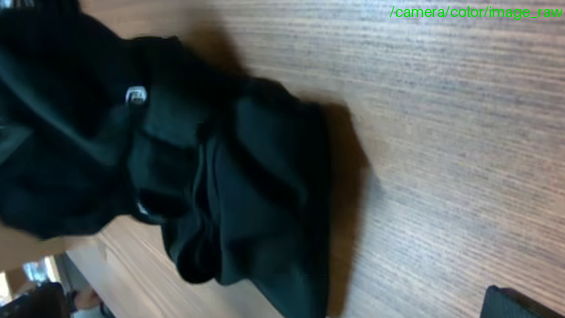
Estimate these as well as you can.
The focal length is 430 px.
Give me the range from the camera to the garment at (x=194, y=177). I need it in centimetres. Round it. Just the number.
27
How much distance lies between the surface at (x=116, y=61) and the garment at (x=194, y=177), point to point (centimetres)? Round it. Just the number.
9
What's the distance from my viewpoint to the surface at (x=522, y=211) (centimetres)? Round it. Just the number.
17
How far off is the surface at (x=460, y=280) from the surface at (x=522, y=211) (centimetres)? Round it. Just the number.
5
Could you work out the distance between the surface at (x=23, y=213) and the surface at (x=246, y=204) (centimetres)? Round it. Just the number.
20
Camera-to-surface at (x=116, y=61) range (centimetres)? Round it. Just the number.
27
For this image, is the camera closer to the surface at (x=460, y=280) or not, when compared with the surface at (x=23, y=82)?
Yes
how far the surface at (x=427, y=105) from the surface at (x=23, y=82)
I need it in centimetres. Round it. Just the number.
24
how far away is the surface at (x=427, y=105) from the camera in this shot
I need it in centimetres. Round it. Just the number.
19
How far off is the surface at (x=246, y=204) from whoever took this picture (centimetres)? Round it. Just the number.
24
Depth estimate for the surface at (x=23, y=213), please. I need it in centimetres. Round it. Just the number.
33
